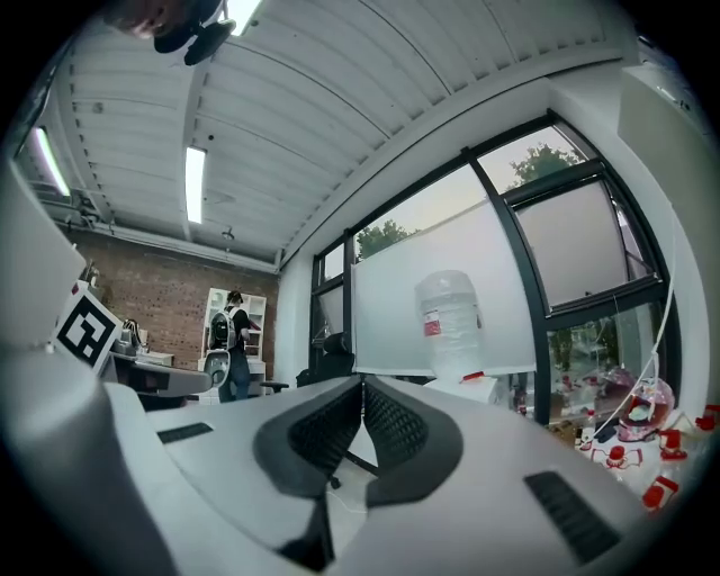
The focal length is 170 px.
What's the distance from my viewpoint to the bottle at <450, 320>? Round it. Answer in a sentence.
That's 0.6 metres.

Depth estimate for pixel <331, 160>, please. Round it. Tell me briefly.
About 1.7 metres.

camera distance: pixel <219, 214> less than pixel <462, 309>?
No

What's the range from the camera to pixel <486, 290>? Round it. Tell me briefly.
About 1.0 metres.

